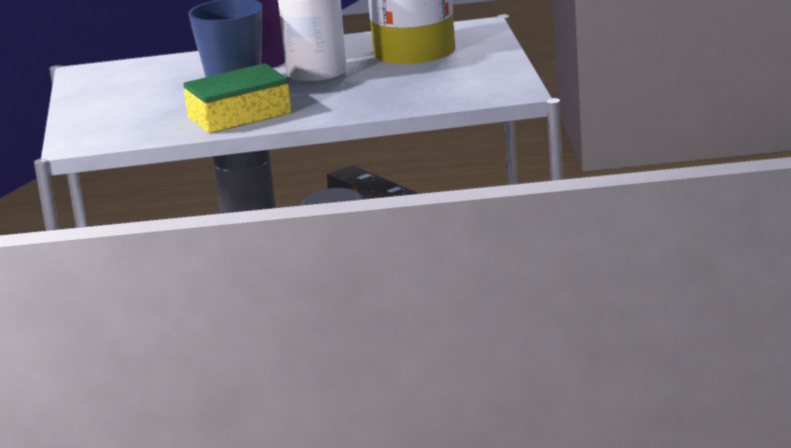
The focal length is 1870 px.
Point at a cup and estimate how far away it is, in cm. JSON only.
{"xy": [228, 35], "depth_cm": 185.8}
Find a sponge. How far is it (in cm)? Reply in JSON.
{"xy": [237, 98], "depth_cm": 180.8}
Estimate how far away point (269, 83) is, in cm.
181.9
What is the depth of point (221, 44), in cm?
186.3
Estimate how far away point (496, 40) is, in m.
2.00
